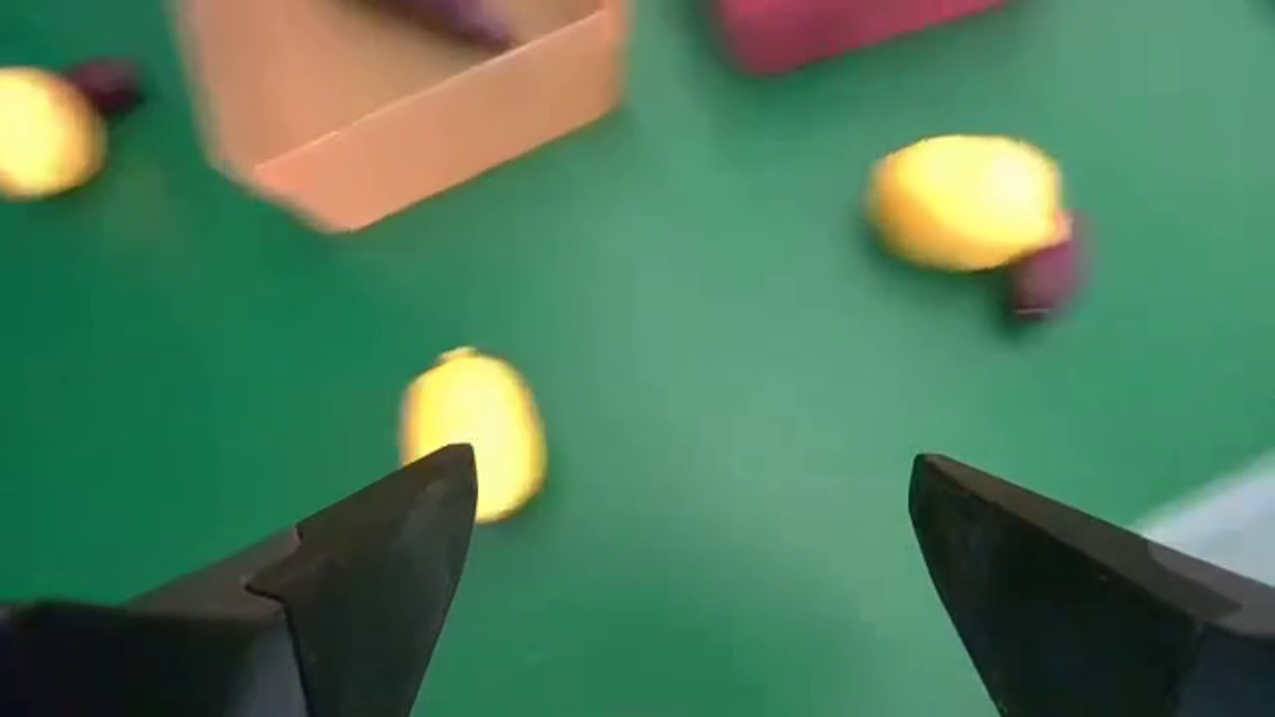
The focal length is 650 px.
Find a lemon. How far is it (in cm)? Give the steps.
Location: (967, 188)
Edges: (966, 136), (966, 269)
Span in the image = 269 - 136 = 133 px
Actual span ≈ 5.3 cm
Distance = focal length × actual span / span in the image = 650 × 5.3 / 133 = 25.9 cm
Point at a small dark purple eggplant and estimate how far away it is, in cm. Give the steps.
Location: (1046, 275)
Edges: (1013, 310), (1080, 248)
Span in the image = √((1080 - 1013)² + (310 - 248)²) = 91 px
Actual span ≈ 3.5 cm
Distance = focal length × actual span / span in the image = 650 × 3.5 / 91 = 25.0 cm
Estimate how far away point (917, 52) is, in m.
0.324
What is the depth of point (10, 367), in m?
0.324
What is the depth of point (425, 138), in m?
0.287
